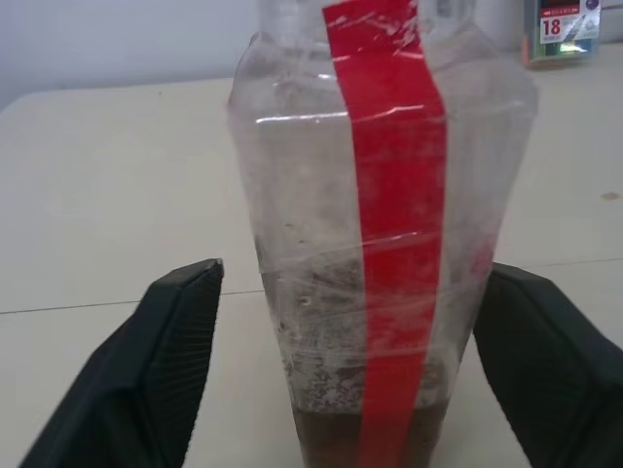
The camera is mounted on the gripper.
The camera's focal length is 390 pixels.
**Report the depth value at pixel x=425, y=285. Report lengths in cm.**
6.8 cm

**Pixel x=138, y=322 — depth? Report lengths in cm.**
6.6 cm

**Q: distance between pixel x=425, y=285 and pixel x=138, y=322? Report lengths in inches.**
2.0 in

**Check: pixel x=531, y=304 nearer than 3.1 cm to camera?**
no

